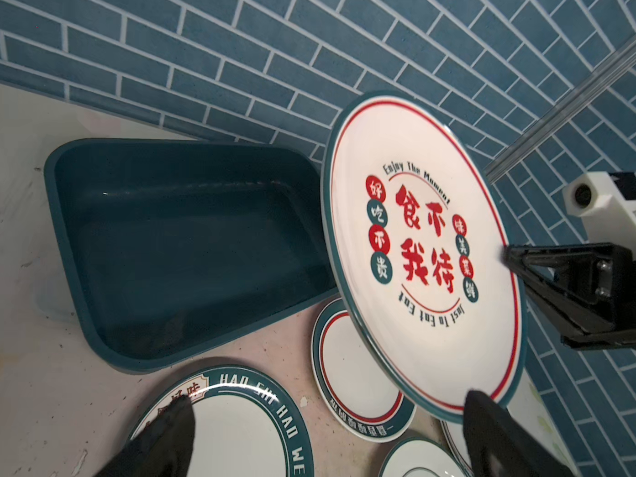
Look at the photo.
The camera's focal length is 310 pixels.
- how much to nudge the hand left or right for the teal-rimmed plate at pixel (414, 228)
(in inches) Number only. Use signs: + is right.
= 2.4
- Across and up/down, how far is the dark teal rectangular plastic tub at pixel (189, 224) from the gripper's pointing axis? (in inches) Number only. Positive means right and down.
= [-7.1, 3.6]
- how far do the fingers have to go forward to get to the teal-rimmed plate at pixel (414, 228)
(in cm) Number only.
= 12.1
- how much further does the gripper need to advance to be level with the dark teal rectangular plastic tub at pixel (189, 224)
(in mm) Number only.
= 311
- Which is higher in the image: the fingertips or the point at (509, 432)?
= the fingertips
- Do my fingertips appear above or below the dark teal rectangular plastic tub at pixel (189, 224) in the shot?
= below
